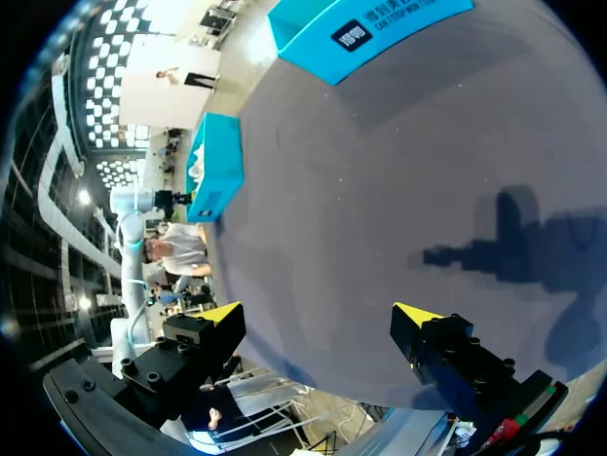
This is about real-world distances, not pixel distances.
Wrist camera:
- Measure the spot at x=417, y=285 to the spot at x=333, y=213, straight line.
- 18.8 centimetres
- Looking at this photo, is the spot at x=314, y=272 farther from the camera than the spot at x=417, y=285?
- yes
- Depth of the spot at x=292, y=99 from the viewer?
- 44.4 centimetres
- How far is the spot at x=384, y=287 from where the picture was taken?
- 28.8 centimetres
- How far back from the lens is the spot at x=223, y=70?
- 386.2 centimetres
